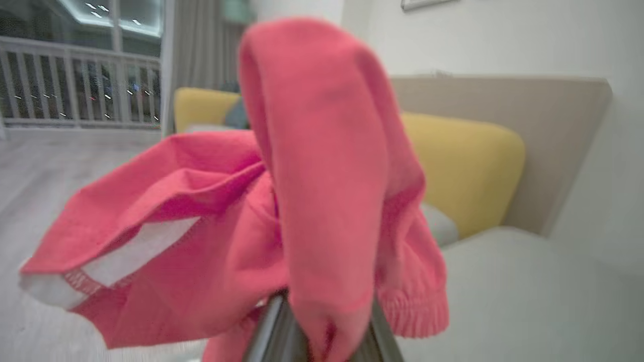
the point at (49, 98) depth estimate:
2.82 meters.
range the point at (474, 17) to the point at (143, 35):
3.93 meters.
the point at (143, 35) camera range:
3.31 meters.
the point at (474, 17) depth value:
1.55 meters.
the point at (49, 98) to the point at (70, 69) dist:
0.43 meters.
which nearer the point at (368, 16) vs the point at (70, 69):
The point at (368, 16).
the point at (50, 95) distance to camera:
2.82 meters.
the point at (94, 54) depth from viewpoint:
2.99 meters.
